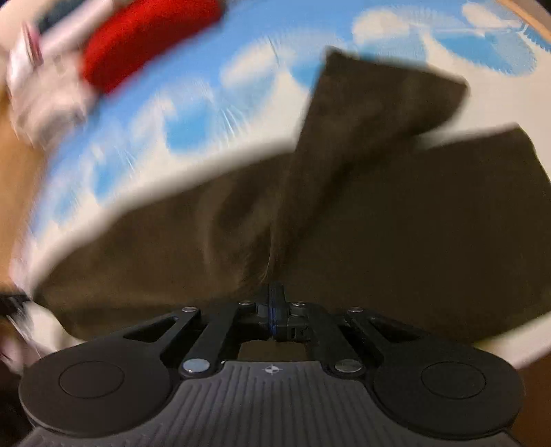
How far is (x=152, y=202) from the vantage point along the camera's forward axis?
42.4 cm

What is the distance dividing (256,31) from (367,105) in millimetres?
458

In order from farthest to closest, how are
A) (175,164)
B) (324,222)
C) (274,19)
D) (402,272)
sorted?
(274,19) > (175,164) > (324,222) > (402,272)

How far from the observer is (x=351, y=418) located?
0.128 feet

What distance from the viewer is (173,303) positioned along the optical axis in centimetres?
32.4

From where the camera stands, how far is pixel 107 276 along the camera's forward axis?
0.392 m

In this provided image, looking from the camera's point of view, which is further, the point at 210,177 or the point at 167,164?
the point at 167,164

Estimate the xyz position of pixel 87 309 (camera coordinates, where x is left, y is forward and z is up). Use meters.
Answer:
(0.360, 0.383, -0.150)

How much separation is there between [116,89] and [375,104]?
968 millimetres

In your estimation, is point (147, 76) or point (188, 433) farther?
point (147, 76)

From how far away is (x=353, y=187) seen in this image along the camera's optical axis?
28.7 cm

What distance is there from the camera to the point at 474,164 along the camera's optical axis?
9.08 inches

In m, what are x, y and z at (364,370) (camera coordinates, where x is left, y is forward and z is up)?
(-0.022, 0.054, -0.035)

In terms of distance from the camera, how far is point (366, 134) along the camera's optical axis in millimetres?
295

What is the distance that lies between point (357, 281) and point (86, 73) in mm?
1072

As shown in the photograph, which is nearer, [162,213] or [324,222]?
[324,222]

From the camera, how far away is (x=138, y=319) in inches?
13.23

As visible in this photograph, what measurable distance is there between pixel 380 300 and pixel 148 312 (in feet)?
1.012

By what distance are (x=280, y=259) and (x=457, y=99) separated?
0.336 meters

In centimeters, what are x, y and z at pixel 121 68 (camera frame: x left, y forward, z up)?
(56.1, 67.6, 59.8)

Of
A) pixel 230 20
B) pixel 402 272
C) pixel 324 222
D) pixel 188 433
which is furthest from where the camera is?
pixel 230 20

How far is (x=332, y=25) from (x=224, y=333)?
62.1 centimetres

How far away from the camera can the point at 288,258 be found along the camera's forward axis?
0.287m
